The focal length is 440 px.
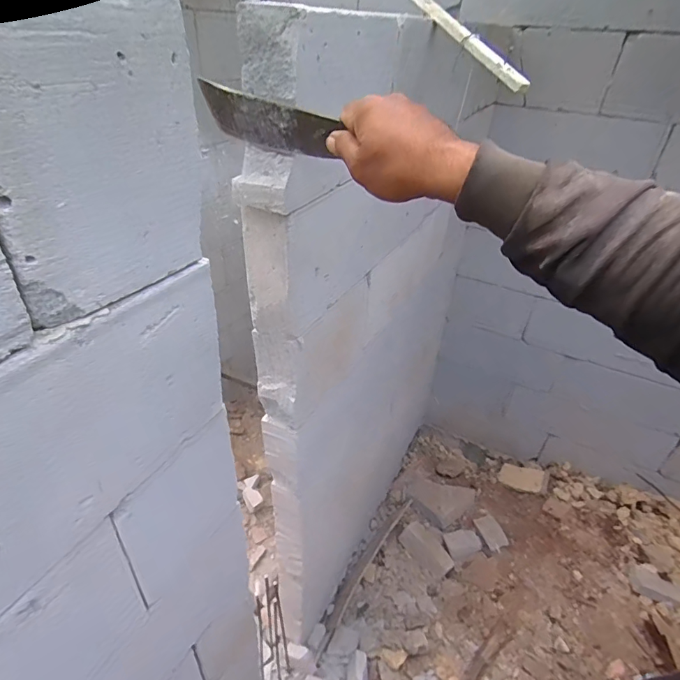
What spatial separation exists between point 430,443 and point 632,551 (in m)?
0.894

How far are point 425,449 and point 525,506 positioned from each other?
531mm

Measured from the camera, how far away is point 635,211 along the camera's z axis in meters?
0.309

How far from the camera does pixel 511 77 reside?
645 millimetres

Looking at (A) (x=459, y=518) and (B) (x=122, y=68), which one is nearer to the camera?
(B) (x=122, y=68)

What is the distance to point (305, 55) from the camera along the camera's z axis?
45.7 cm

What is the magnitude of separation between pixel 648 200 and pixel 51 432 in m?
0.465

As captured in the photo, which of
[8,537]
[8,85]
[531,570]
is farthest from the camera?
[531,570]

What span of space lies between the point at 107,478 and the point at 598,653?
163.1 centimetres

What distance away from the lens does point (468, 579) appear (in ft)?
5.162

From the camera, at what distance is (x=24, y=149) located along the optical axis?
0.250 metres

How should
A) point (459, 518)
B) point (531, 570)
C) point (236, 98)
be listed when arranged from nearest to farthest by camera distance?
point (236, 98) < point (531, 570) < point (459, 518)

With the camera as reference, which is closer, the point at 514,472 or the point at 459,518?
the point at 459,518

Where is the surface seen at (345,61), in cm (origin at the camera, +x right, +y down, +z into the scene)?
(0.7, -34.0, 54.0)

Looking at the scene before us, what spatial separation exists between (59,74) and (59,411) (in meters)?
0.227

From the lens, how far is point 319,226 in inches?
24.13

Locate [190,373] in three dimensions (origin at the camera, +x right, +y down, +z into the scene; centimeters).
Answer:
(-15.6, 3.5, 45.6)

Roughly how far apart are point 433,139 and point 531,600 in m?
1.637

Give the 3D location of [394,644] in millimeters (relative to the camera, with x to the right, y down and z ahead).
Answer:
(169, 958, 1393)

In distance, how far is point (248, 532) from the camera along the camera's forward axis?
66.42 inches

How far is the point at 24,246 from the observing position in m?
0.266

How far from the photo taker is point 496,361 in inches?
77.98

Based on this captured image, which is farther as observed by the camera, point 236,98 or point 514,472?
point 514,472
